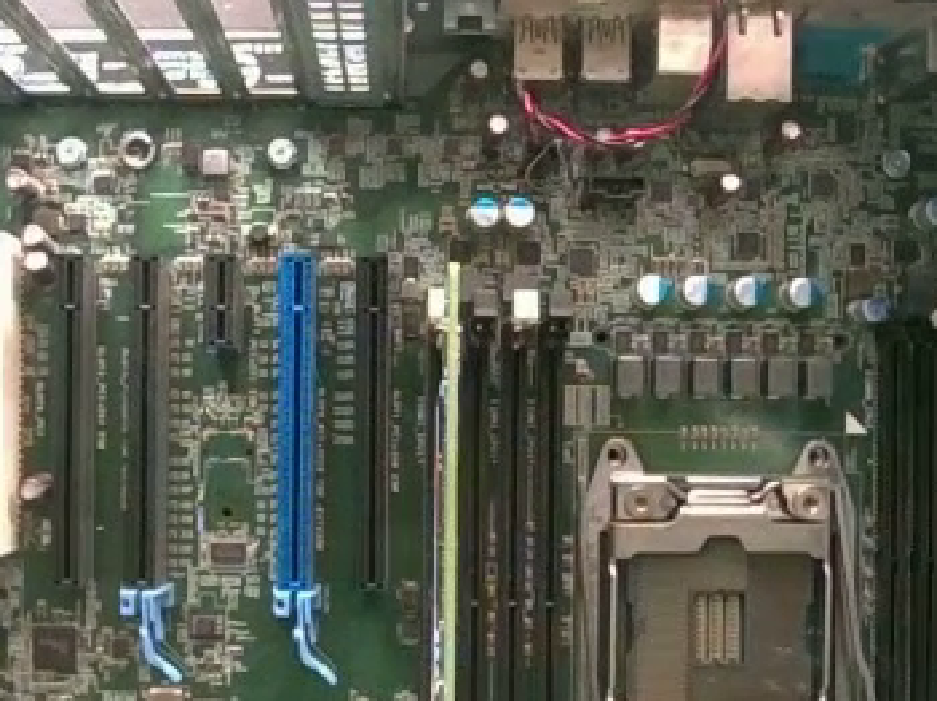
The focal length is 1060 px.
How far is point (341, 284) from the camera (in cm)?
29.3
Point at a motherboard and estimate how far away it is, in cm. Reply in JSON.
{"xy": [352, 453], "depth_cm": 29.2}
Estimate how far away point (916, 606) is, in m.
0.29
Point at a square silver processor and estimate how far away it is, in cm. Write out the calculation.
Location: (708, 672)
Opposite edges: (582, 626), (849, 626)
Span in pixels = 849 − 582 = 267 px
Physical span ≈ 7.4 cm
Depth = focal length × physical span / span in pixels = 1060 × 7.4 / 267 = 29.4 cm
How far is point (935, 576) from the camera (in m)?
0.29
